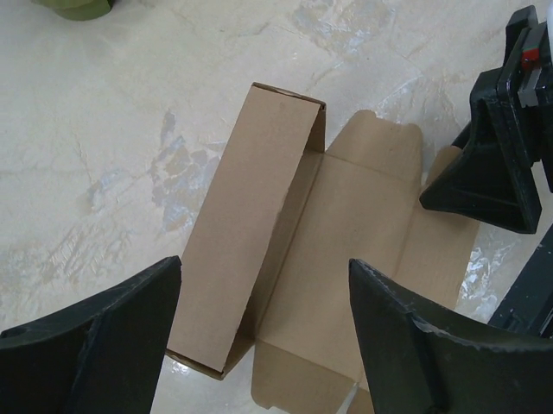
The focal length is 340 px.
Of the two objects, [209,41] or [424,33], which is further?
[209,41]

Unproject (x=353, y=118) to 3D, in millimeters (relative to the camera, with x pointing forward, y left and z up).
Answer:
(304, -65, 83)

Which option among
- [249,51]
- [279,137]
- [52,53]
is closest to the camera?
[279,137]

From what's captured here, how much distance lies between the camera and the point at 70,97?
341 millimetres

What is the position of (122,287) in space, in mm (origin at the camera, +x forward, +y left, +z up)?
(104, 50, -24)

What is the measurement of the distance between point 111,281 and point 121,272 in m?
0.01

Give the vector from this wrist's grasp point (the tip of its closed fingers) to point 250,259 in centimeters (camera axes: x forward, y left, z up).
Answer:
(5.5, 1.1, -0.5)

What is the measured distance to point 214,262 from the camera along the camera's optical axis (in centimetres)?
20.6

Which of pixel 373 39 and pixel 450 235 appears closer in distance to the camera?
pixel 450 235

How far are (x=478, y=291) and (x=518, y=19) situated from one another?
0.636ft

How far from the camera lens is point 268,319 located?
0.931 feet

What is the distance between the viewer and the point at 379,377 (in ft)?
0.34

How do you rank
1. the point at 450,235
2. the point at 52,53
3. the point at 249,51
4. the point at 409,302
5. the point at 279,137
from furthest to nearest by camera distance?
1. the point at 52,53
2. the point at 249,51
3. the point at 450,235
4. the point at 279,137
5. the point at 409,302

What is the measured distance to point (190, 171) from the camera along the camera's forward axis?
1.030 feet

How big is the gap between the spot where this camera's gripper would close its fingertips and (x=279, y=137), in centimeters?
9.4

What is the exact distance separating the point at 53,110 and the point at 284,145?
277mm

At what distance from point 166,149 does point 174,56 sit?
0.320ft

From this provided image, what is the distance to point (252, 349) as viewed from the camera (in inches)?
11.12

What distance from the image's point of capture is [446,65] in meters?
0.30

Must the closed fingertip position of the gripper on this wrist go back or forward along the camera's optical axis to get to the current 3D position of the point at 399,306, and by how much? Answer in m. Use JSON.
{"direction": "back", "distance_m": 0.058}

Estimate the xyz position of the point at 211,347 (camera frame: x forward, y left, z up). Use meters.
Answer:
(0.198, 0.042, -0.081)

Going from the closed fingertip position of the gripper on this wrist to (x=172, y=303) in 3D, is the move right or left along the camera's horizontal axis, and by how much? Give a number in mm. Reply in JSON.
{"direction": "left", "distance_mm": 36}

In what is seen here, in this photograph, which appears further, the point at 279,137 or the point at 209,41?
the point at 209,41

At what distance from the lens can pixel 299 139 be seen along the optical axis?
20.9 cm

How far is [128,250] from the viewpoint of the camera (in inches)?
12.14

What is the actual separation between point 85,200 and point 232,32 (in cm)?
21.8

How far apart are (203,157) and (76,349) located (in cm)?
25.7
